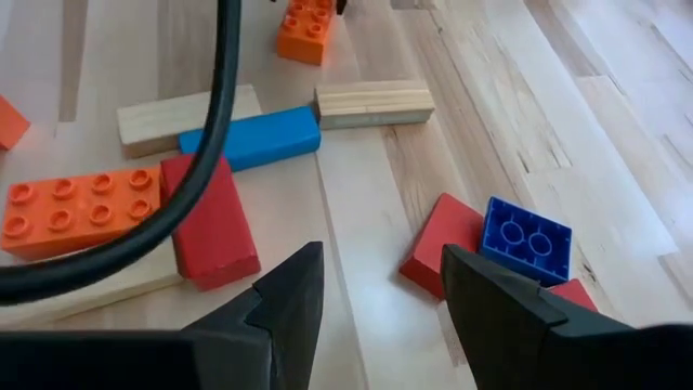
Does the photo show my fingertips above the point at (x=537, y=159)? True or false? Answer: false
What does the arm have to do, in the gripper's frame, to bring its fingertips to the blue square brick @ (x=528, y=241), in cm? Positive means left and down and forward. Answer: -8.3, 3.1, 7.0
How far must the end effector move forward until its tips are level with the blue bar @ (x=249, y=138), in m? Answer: 0.098
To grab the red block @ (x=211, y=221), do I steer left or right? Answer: left
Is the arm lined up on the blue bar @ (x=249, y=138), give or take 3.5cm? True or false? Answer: false
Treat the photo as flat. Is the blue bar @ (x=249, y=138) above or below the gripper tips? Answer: above
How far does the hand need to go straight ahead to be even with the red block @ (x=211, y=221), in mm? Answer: 46
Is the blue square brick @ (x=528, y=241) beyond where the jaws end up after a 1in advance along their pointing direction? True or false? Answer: true
